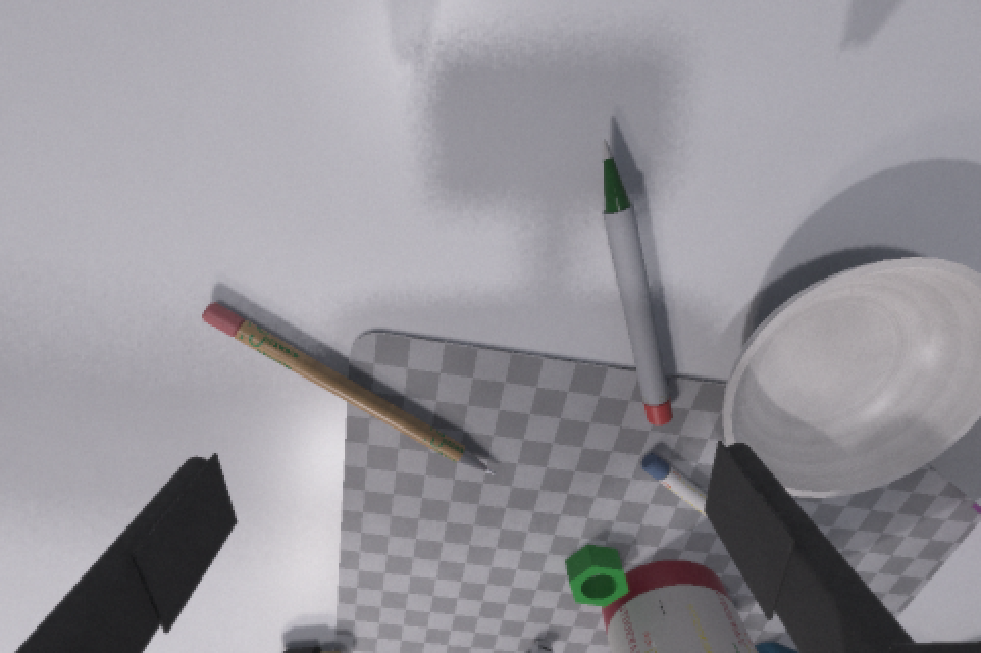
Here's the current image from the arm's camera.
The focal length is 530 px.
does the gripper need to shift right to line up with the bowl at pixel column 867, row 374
yes
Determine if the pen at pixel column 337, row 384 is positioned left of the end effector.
yes
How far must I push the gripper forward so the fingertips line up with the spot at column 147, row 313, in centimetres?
9.2
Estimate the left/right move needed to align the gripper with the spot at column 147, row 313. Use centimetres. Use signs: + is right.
-11.9
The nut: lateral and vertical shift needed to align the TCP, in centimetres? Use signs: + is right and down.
5.9, 13.1
